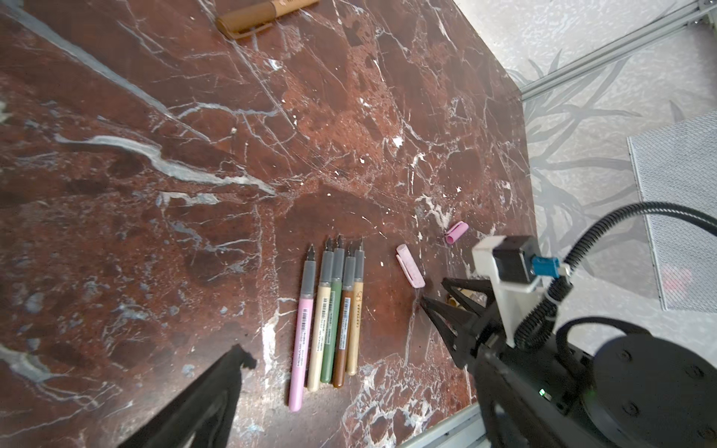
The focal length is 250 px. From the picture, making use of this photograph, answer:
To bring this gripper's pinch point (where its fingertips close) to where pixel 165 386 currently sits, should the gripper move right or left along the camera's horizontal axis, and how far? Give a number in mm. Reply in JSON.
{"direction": "left", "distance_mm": 119}

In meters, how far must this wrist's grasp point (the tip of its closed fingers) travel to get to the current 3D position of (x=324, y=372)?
0.145

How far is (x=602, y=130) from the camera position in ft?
2.186

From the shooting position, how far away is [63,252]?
13.8 cm

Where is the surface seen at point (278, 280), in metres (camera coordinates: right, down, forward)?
(-0.066, 0.045, 0.211)

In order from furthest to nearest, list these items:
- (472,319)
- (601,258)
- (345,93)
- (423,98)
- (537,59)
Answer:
(537,59), (601,258), (423,98), (345,93), (472,319)

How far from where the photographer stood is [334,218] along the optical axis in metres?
0.257

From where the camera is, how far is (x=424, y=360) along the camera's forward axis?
31.5 centimetres

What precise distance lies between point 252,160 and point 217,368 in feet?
0.541

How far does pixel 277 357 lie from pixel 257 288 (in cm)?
5.5

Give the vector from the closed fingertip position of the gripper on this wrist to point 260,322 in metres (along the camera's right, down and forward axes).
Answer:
(-0.075, 0.022, 0.104)

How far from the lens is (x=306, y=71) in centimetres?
26.0

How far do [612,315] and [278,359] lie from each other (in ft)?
2.592

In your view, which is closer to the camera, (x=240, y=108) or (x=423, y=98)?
(x=240, y=108)

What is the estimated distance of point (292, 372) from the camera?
20.3 cm

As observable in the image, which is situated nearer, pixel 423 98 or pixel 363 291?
pixel 363 291

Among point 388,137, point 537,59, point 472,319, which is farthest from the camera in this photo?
point 537,59

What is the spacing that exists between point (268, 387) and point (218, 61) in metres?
0.247

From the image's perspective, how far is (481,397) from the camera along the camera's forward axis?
0.090 metres

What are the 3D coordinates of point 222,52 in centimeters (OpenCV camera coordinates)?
(-11.2, -13.2, 20.8)

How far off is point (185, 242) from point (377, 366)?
21.3cm

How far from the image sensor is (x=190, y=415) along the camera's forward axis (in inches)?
2.72

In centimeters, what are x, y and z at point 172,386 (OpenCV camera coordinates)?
(-11.7, 9.7, 15.9)

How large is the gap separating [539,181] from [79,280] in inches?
37.42

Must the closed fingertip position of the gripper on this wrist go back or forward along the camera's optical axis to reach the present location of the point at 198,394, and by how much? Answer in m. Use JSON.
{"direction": "back", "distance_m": 0.021}

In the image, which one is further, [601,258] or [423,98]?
[601,258]

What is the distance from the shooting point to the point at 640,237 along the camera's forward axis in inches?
23.02
